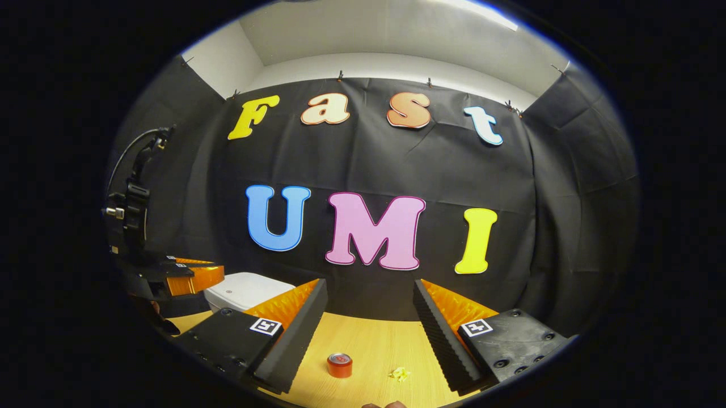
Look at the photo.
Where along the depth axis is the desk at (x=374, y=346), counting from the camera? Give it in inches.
About 18.8 inches.

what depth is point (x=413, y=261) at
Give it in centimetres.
It's about 62.4 centimetres away.

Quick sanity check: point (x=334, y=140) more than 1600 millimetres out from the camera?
no

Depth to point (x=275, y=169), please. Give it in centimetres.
69.8 centimetres.

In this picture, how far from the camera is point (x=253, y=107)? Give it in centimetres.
About 71.6 centimetres from the camera.

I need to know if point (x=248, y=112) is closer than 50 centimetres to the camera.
no

